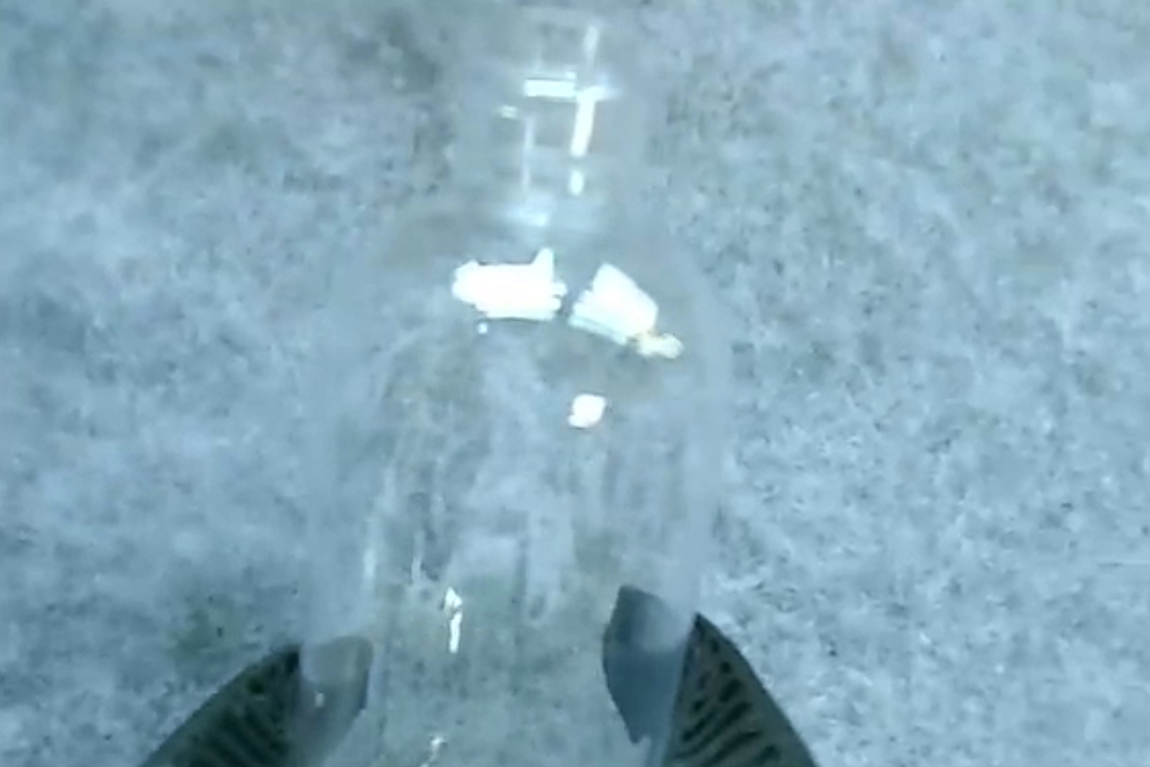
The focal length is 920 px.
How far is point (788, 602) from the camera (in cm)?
14.5
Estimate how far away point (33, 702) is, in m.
0.13
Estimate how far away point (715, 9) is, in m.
0.16
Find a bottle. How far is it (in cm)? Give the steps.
Location: (516, 444)
Endpoints: (310, 467), (711, 508)
Size in pixels = √((711 − 310)² + (508 − 467)²) = 403 px
True size ≈ 6.2 cm
Distance = focal length × true size / size in pixels = 920 × 6.2 / 403 = 14.2 cm
